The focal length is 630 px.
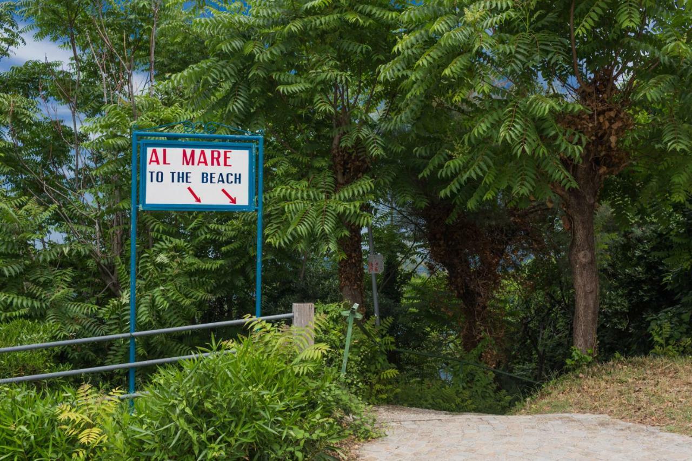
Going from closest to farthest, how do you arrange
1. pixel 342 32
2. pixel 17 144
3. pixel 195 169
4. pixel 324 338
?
pixel 195 169
pixel 324 338
pixel 342 32
pixel 17 144

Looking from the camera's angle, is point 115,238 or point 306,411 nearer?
point 306,411

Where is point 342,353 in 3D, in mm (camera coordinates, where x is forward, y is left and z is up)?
(9016, 50, -1758)

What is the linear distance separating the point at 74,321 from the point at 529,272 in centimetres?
956

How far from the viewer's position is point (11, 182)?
1403 cm

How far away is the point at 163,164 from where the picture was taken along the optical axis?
720cm

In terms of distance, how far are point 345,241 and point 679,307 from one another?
20.8 ft

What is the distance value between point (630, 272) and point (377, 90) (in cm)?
665

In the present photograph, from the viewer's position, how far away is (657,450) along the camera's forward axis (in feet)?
19.6

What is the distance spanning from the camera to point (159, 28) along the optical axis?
13.7m

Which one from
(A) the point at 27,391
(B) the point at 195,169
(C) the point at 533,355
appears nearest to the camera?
(A) the point at 27,391

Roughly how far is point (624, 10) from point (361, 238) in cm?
636

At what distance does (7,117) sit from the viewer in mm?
12703

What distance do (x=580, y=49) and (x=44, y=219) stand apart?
9.18m

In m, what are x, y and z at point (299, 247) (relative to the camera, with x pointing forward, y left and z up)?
(10.11, 0.74, -0.27)

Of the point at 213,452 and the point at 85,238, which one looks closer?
the point at 213,452

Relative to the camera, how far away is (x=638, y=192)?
1141 centimetres

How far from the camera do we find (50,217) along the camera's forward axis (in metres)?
13.1

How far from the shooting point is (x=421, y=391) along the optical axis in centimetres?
1176

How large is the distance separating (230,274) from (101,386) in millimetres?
2956

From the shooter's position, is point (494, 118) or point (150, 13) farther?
point (150, 13)

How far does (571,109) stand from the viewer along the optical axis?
359 inches

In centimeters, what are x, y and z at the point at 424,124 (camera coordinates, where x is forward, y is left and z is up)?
(1146, -142, 194)
